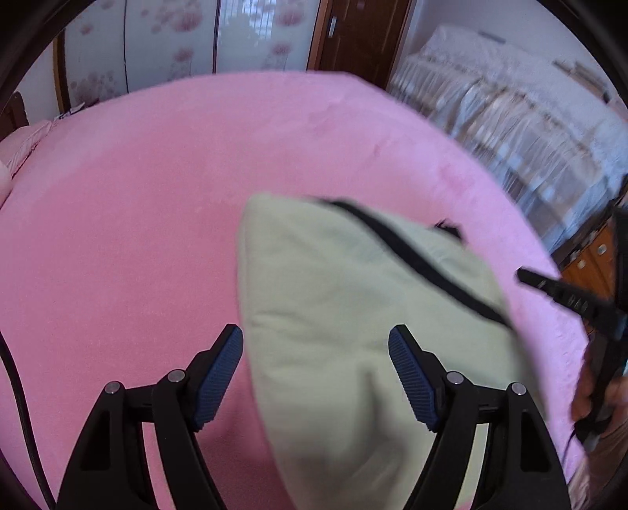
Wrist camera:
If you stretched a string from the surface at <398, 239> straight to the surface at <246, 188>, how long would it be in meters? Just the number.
0.227

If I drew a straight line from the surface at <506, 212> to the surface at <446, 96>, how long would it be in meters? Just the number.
1.025

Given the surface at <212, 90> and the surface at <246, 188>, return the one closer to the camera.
surface at <246, 188>

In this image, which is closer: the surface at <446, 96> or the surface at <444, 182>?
surface at <444, 182>

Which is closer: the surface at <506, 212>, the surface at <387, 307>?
surface at <387, 307>

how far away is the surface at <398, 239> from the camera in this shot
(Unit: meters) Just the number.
0.232

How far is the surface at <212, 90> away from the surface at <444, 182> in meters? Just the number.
0.856

